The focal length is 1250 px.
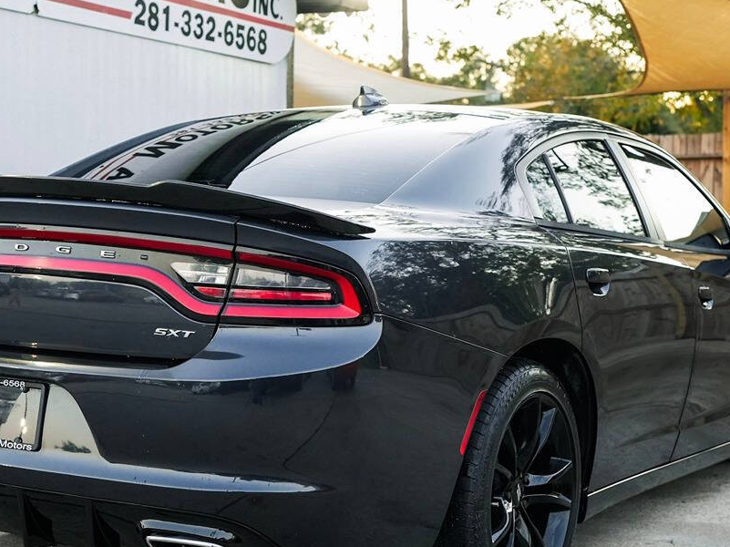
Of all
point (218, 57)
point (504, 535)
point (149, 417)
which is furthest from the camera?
point (218, 57)

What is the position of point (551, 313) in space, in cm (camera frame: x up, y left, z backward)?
(-12, -54, -363)

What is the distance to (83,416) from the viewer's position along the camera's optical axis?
296cm

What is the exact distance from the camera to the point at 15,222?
3.07m

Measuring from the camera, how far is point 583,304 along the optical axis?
12.6 ft

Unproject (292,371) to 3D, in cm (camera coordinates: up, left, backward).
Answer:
(-23, 17, -287)

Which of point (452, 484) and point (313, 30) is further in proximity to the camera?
point (313, 30)

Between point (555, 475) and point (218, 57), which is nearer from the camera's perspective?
point (555, 475)

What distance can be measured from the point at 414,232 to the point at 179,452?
2.76ft

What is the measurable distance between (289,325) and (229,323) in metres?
0.14

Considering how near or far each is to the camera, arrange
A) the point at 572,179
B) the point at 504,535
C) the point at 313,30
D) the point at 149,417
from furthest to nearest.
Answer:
the point at 313,30, the point at 572,179, the point at 504,535, the point at 149,417

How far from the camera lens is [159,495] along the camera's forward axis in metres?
2.89

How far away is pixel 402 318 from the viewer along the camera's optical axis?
3044 millimetres

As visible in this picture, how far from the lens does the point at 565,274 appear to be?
3749 mm

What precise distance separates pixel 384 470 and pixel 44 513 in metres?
0.84

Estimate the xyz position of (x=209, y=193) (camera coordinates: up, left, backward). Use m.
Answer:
(0.18, 0.36, -2.90)

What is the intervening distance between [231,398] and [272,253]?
0.35m

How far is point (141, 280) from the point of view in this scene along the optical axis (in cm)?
295

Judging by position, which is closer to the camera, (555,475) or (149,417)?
(149,417)

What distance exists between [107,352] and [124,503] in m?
0.36

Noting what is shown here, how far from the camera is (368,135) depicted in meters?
4.01

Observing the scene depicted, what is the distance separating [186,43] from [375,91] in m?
2.91

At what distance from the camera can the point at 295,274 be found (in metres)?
2.93
